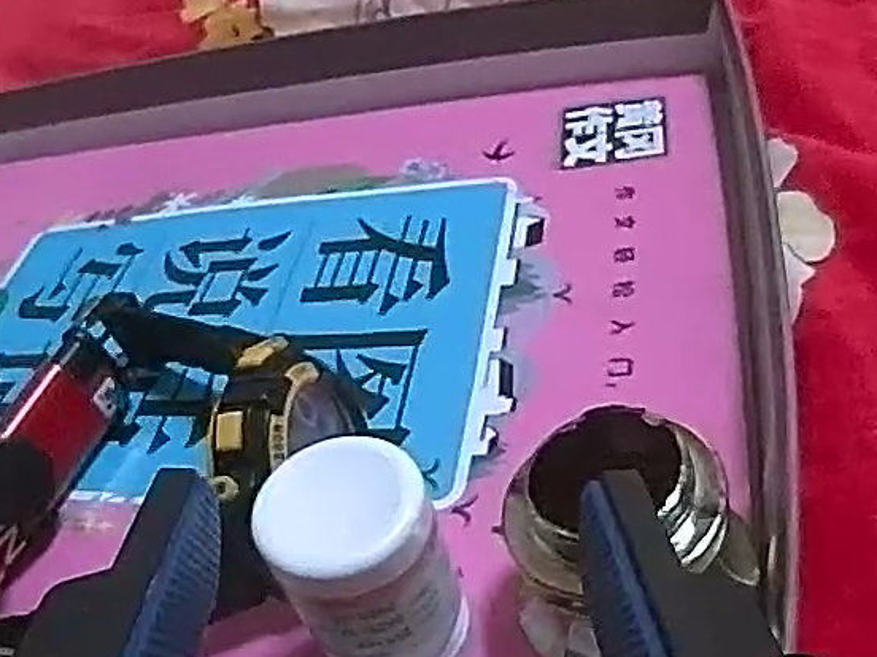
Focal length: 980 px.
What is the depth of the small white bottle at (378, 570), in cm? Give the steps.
Real size: about 2.4 cm
Edge pixels: (289, 602), (445, 546)
Size in pixels = sqrt((445 - 289)^2 + (602 - 546)^2) = 166 px
Distance from the camera = focal length * real size / size in pixels = 980 * 2.4 / 166 = 14.2 cm
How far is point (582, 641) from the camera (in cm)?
14.4
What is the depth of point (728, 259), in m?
0.224
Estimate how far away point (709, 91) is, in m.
0.283
